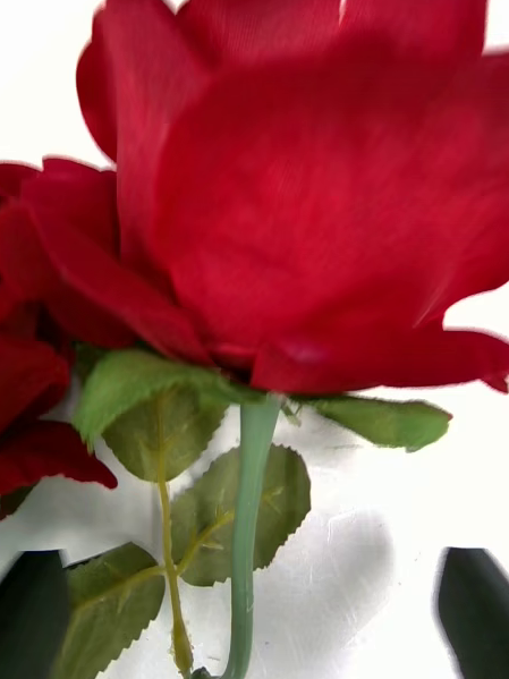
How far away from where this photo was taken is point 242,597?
124 mm

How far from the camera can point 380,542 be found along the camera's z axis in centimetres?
12.9

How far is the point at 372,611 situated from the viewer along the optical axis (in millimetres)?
131

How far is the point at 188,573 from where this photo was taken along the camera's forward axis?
0.13 m

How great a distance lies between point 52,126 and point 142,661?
15.3cm

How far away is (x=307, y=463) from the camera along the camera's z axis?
4.95 inches

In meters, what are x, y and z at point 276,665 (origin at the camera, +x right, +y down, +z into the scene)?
(0.006, 0.098, 0.132)

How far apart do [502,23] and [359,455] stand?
0.12m

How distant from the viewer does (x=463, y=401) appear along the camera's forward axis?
12.6 centimetres

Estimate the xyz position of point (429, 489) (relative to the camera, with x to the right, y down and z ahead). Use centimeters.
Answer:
(5.0, 4.3, 12.8)

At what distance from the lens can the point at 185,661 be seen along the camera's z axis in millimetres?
130

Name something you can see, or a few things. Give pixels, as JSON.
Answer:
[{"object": "red rose", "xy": [305, 183]}]

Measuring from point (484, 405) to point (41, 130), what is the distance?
5.55 inches

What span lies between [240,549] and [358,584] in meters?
0.04

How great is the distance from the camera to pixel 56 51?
11.2cm
